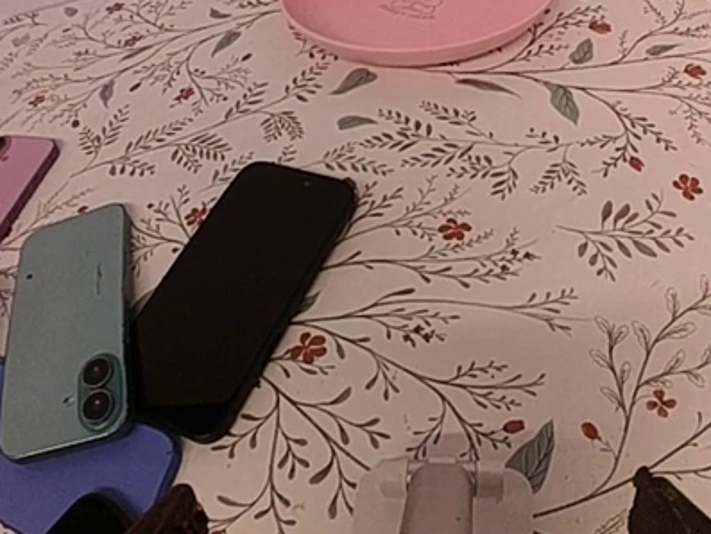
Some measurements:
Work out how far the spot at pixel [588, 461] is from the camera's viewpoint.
Approximately 219 mm
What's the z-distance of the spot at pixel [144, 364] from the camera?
Approximately 268 mm
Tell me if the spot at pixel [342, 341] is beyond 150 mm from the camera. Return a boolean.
True
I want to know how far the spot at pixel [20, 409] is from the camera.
Approximately 250 mm
